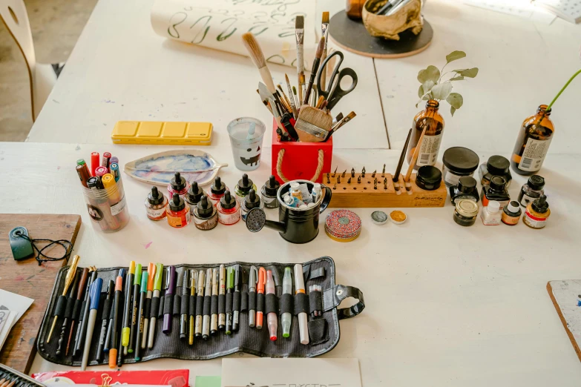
Q1. Distance of the paintbrush at x=300, y=53 from the lens?
A1. 4.1ft

Q2. Is the colored marker at x=116, y=319 less than 7ft from the camera?
A2. yes

Q3. What's the distance between the paintbrush at x=300, y=53 and the black pen case roll at x=244, y=332?
A3. 1.5ft

